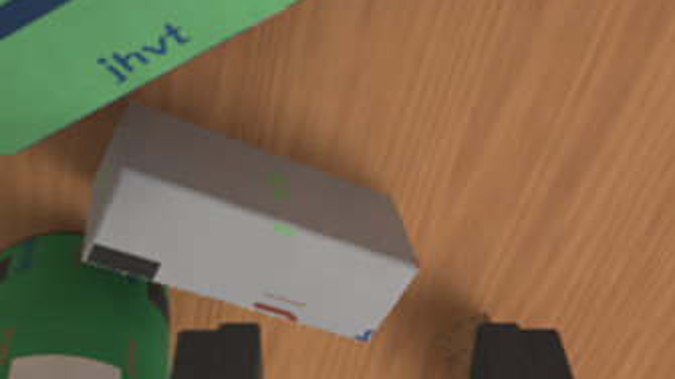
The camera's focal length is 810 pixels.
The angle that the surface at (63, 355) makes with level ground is 90 deg.
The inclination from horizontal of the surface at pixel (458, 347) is 90 deg.
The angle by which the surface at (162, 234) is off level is 0 deg.
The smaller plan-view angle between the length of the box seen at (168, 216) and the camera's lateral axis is 29 deg.
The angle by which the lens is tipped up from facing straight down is 35 deg.
